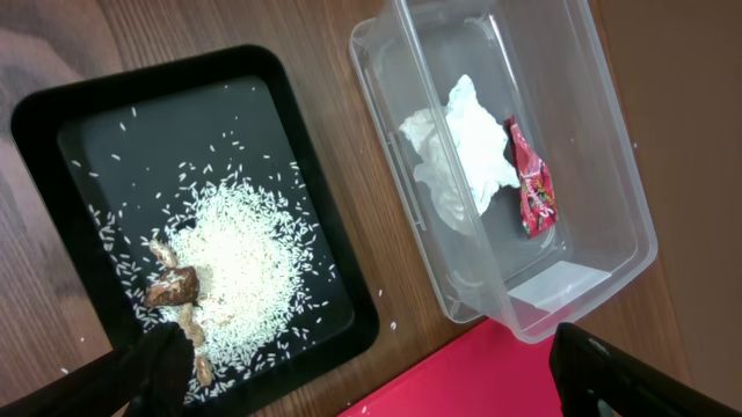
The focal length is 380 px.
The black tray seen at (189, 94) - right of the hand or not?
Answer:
no
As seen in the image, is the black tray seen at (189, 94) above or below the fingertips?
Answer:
Above.
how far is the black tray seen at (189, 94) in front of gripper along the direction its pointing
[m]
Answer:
0.254 metres.
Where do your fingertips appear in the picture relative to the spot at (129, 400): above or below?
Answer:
Above.
